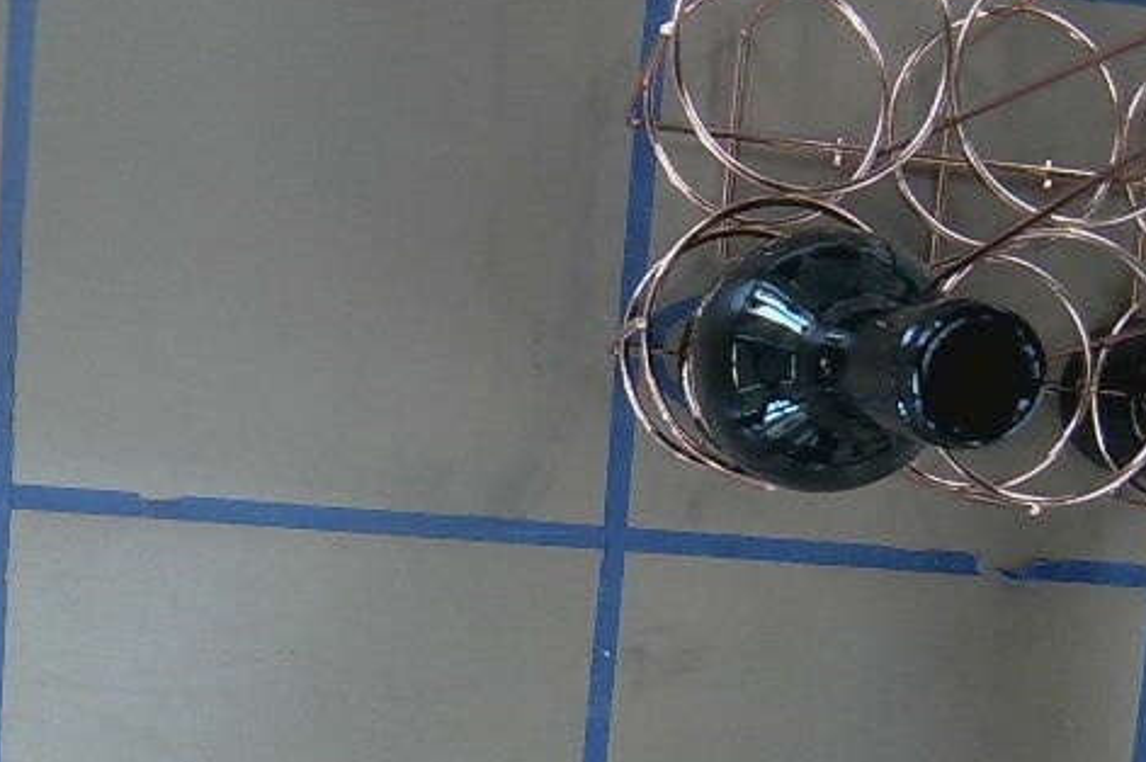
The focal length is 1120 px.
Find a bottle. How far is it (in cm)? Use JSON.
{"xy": [831, 365], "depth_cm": 26.7}
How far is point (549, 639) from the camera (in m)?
0.46
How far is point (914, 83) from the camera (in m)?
0.45
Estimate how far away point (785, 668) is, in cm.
47.1
